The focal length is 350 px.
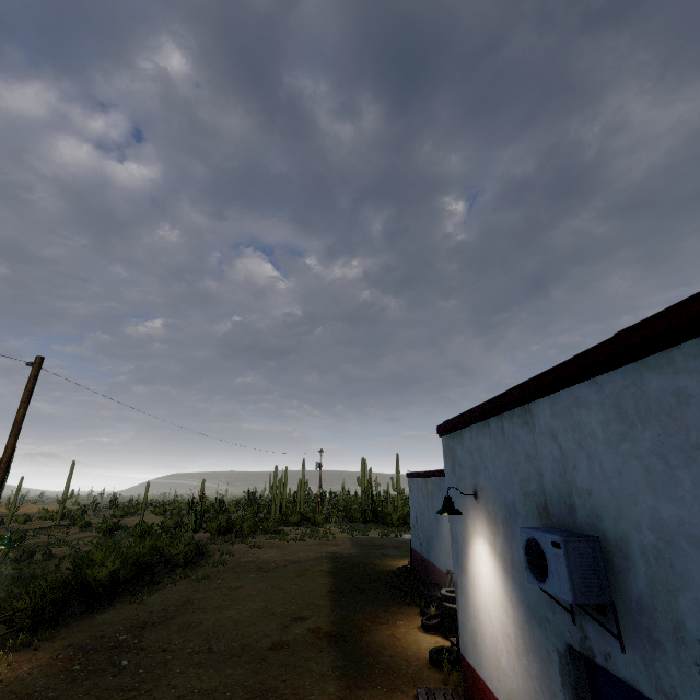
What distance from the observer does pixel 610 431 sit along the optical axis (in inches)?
129

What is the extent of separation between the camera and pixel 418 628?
9758 mm

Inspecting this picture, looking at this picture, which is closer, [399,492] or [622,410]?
[622,410]

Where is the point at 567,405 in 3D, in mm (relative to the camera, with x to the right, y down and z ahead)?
(2411, 613, 3887)

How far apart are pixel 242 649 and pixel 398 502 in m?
54.8

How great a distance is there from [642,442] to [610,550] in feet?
3.69

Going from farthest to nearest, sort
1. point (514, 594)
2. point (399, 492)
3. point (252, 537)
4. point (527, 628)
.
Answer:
point (399, 492) → point (252, 537) → point (514, 594) → point (527, 628)

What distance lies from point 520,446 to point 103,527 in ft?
152

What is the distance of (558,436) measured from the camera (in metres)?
4.02

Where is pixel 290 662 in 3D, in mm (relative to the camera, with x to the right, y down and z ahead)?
(-1346, 7050, 7902)

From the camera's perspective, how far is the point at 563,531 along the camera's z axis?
3.69 meters

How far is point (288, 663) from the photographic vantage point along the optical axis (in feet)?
25.8

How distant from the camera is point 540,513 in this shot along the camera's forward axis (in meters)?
4.31

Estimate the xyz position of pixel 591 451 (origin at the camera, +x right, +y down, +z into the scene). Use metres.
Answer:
(2.42, 1.02, 3.52)

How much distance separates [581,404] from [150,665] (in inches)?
410

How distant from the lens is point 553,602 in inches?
158

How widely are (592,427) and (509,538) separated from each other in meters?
2.48

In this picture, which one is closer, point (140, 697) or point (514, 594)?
point (514, 594)

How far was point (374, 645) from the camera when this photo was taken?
28.5ft

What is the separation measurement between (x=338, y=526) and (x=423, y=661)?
33446 mm

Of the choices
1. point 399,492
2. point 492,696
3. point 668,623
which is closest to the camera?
point 668,623

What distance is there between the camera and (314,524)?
3606 cm

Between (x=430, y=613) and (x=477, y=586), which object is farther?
(x=430, y=613)
